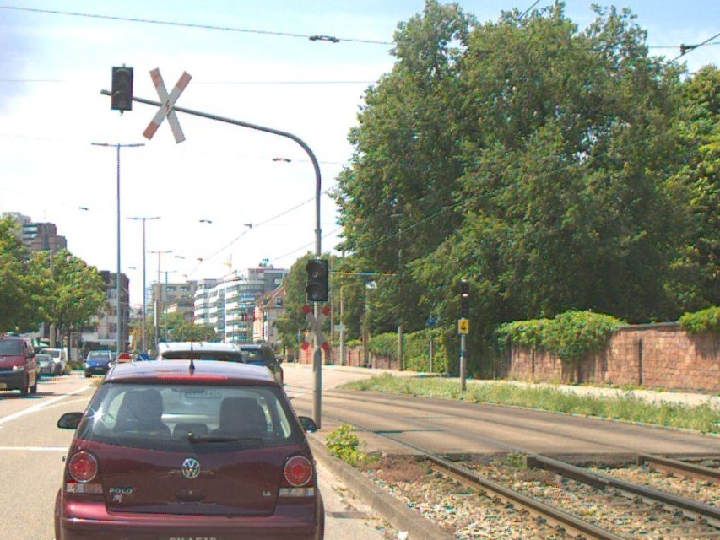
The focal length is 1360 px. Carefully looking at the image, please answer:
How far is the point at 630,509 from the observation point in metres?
13.9

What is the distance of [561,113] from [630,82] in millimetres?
4644

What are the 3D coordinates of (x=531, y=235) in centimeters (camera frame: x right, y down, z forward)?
(774, -147, 6328)

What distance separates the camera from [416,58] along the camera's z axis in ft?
228

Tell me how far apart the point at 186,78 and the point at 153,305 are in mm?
38511

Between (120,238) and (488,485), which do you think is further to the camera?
(120,238)

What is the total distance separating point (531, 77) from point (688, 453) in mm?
47950

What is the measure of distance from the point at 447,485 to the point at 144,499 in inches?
374

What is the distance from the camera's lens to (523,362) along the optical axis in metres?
60.9

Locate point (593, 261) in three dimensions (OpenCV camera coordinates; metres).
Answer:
(11.49, -0.33, 69.19)

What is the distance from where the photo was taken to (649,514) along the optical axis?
1349cm

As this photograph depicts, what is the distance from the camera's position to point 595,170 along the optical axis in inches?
2549

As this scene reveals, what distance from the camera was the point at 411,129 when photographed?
67.1m

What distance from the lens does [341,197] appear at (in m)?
75.0

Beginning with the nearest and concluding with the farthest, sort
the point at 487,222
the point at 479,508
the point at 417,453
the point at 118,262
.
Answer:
the point at 479,508
the point at 417,453
the point at 118,262
the point at 487,222

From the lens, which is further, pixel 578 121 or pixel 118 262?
pixel 578 121

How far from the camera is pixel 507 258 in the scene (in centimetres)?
6451

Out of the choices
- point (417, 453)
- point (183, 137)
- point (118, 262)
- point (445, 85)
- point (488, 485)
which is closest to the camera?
point (488, 485)

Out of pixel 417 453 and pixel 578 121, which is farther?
pixel 578 121

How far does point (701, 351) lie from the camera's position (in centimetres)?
4022

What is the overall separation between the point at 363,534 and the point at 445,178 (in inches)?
2224

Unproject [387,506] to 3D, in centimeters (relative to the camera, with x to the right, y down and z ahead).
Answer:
(28, 225, 1362)

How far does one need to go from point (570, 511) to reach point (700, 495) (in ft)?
7.32
